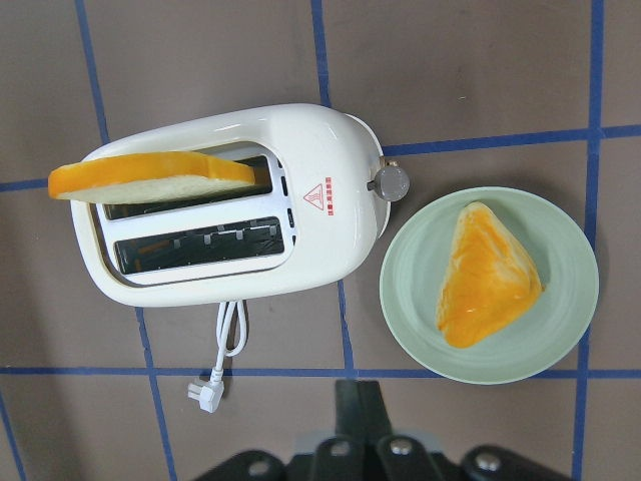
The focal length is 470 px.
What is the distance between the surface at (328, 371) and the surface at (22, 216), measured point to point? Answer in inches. ~15.9 inches.
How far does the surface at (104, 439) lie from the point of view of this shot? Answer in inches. ~24.1 inches.
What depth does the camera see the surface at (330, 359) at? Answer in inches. ~20.4 inches.
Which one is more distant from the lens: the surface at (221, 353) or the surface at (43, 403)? The surface at (43, 403).
